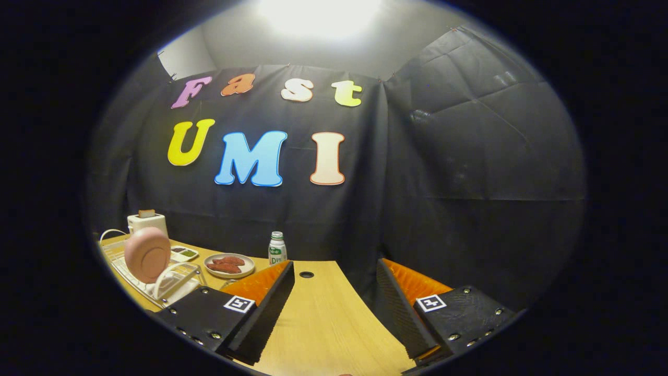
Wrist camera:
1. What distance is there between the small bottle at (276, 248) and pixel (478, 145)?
Somewhere around 30.8 inches.
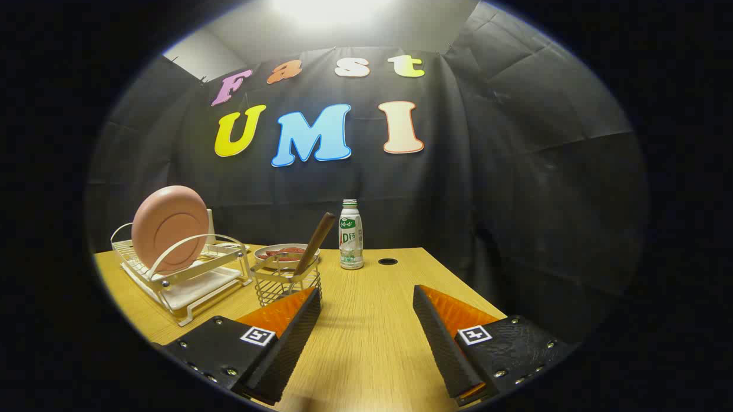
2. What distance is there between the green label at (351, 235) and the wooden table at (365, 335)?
Somewhere around 11.7 inches.
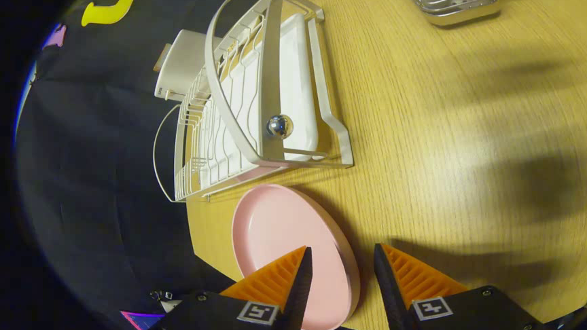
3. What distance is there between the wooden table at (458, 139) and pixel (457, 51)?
Somewhere around 3.1 inches.
